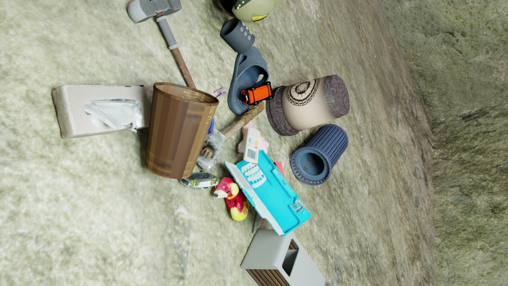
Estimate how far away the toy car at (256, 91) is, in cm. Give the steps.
Edge pixels: (242, 99), (272, 89)
True size ~ 8.8 cm
Apparent size = sqrt((272 - 242)**2 + (99 - 89)**2) = 32 px
Focal length ~ 360 px
Depth = focal length * true size / apparent size = 360 * 8.8 / 32 = 99.0 cm
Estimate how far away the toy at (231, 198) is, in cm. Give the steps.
Edge pixels: (219, 181), (247, 215)
True size ~ 11.5 cm
Apparent size = sqrt((247 - 219)**2 + (215 - 181)**2) = 44 px
Depth = focal length * true size / apparent size = 360 * 11.5 / 44 = 94.1 cm
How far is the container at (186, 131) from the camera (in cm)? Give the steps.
Edge pixels: (186, 86), (168, 178)
True size ~ 19.2 cm
Apparent size = sqrt((186 - 168)**2 + (178 - 86)**2) = 94 px
Depth = focal length * true size / apparent size = 360 * 19.2 / 94 = 73.5 cm
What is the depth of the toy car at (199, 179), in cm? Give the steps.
Edge pixels: (181, 183), (218, 178)
True size ~ 8.8 cm
Apparent size = sqrt((218 - 181)**2 + (183 - 178)**2) = 37 px
Depth = focal length * true size / apparent size = 360 * 8.8 / 37 = 85.6 cm
